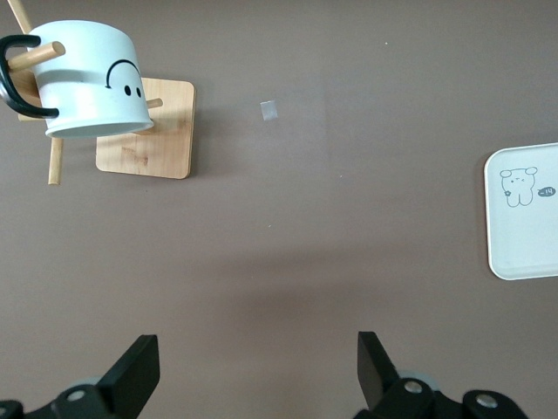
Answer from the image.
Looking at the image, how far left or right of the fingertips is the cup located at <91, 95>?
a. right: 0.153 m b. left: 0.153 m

b

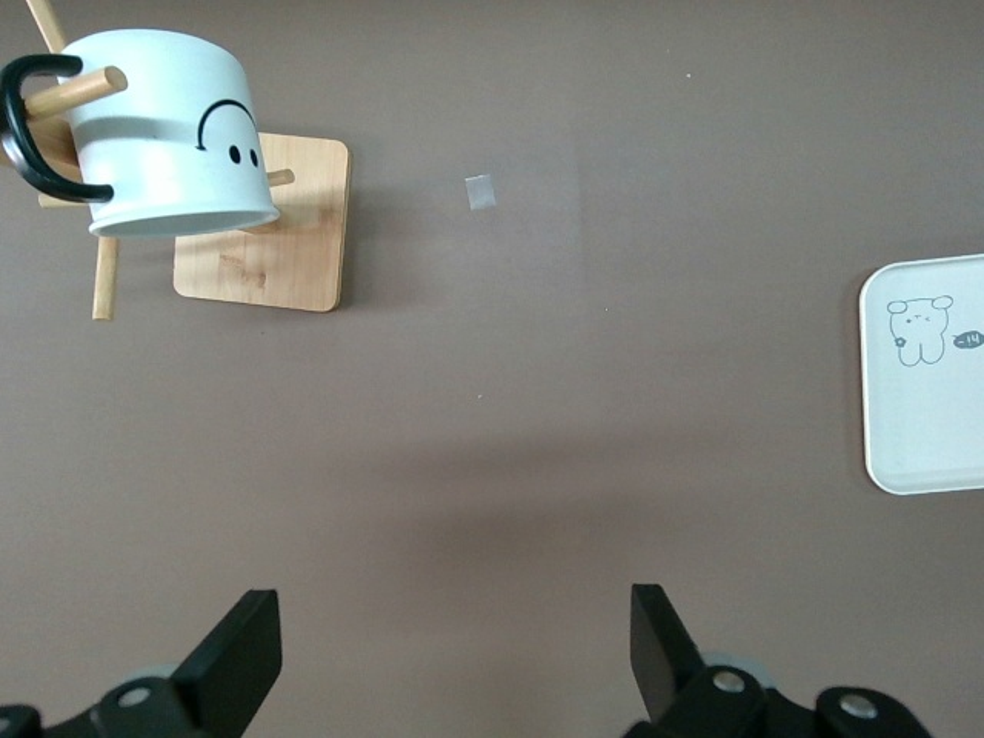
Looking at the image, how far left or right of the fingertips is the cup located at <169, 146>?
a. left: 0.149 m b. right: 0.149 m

a

